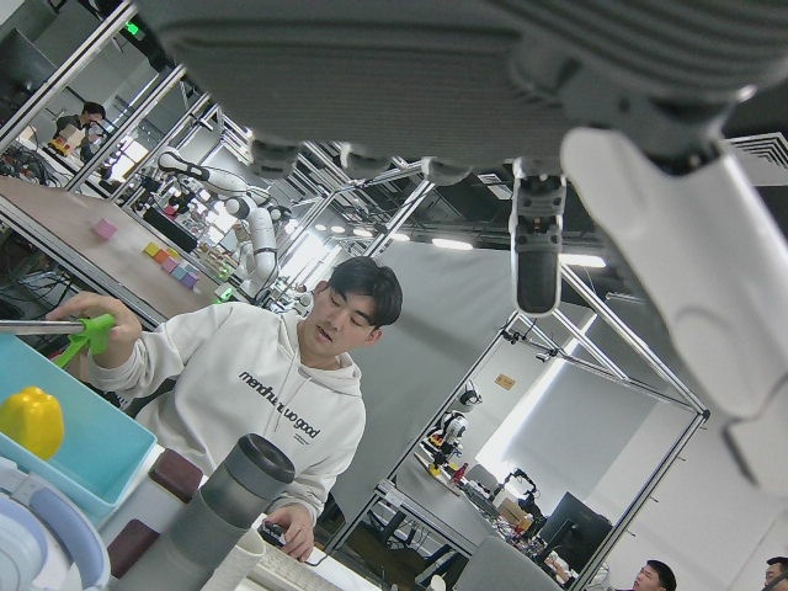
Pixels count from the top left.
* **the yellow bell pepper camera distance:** 64.8 cm
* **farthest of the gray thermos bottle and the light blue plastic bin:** The light blue plastic bin
